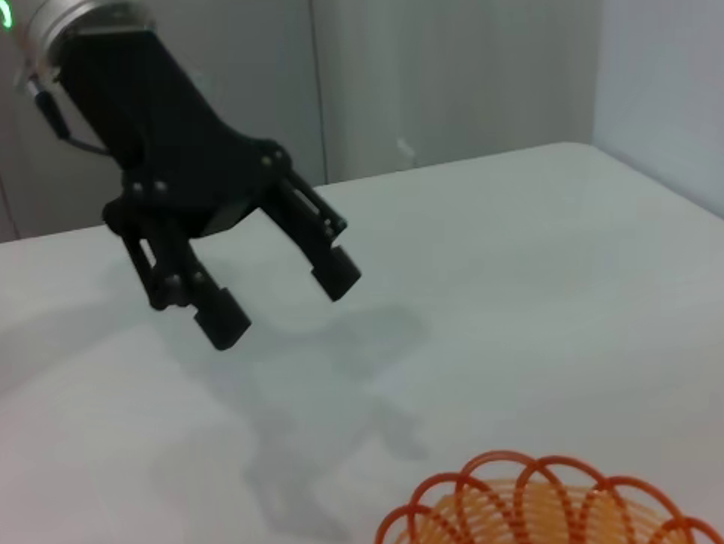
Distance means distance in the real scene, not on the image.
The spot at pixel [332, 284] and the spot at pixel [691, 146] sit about 0.423m from each other.
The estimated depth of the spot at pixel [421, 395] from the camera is 0.521m.
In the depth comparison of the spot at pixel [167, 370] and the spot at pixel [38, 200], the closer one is the spot at pixel [167, 370].
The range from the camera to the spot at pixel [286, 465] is 0.473m.
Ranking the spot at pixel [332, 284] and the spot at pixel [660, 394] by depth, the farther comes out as the spot at pixel [660, 394].
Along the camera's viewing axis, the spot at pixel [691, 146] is 0.714m out.
